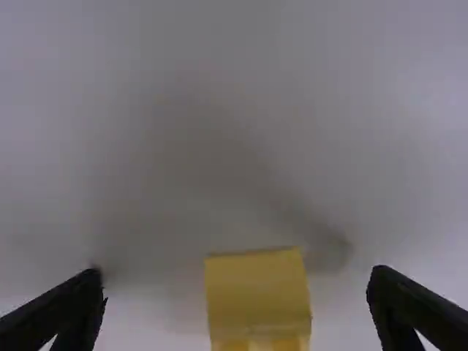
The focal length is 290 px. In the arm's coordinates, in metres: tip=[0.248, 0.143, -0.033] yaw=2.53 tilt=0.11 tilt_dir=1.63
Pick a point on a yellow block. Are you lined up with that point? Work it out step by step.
Yellow block: pixel (257, 292)
Where the gripper would land: (237, 284)
Gap right in the image: about 0.007 m
Gap up in the image: about 0.001 m
Image right, in the arm's axes = (cos(yaw), sin(yaw)) = (cos(2.53), sin(2.53)) = (-0.819, 0.574)
Image up, in the arm's axes = (-sin(yaw), cos(yaw)) = (-0.574, -0.819)
Move = gap right * image right + gap up * image up = 0.007 * (-0.819, 0.574) + 0.001 * (-0.574, -0.819) = (-0.006, 0.003) m
New position = tip + move = (0.248, 0.143) + (-0.006, 0.003) = (0.242, 0.146) m
Distance to move = sqrt((-0.006)^2 + 0.003^2) = 0.007 m
Lined up (within 0.02 m)? 0.007 < 0.02, so yes
